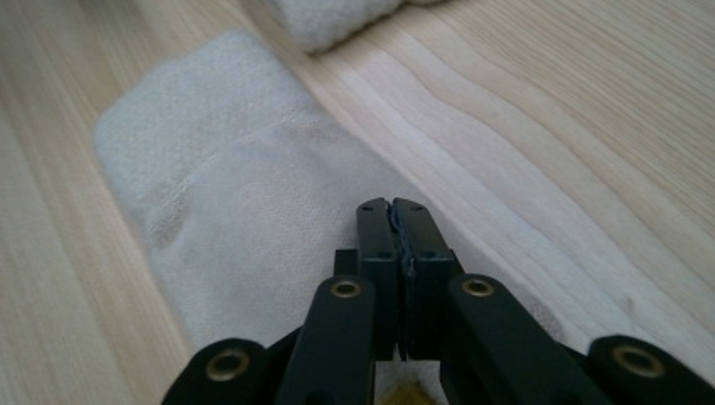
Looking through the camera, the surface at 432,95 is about 144 millimeters away.
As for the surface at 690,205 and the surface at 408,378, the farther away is the surface at 690,205.
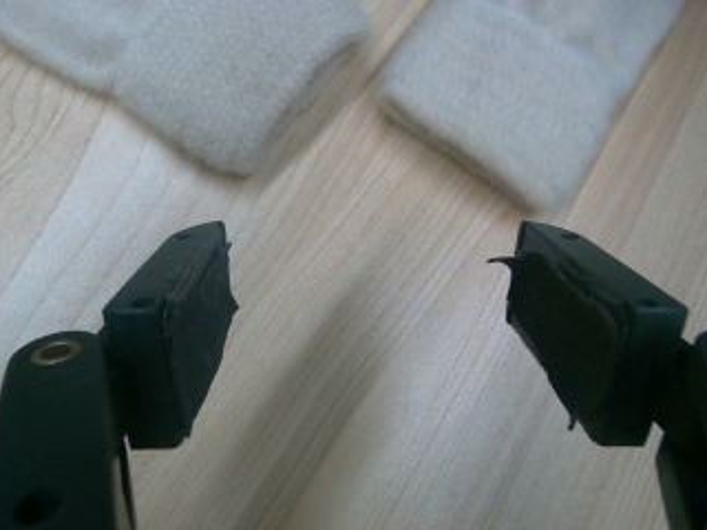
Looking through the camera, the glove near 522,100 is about 159 millimeters away.
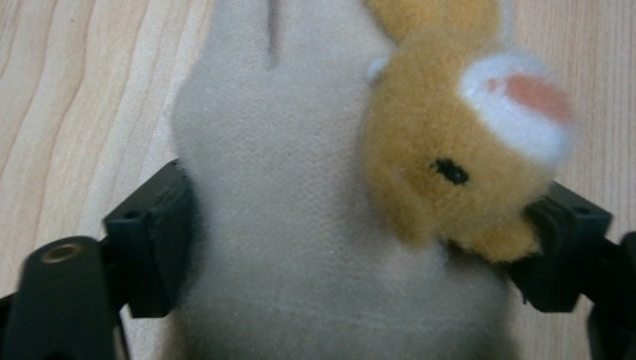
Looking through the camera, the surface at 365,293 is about 69 millimeters away.
